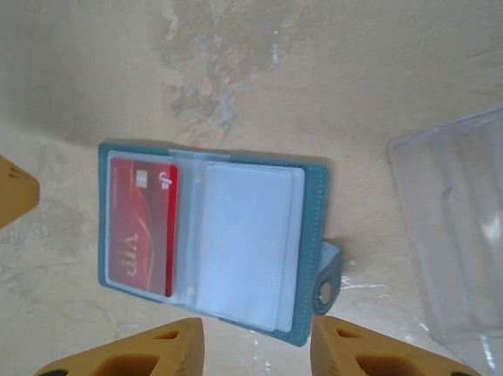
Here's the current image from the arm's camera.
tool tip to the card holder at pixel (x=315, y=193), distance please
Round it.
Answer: approx 10 cm
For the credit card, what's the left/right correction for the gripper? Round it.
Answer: 8 cm left, roughly.
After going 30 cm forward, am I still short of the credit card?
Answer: No.
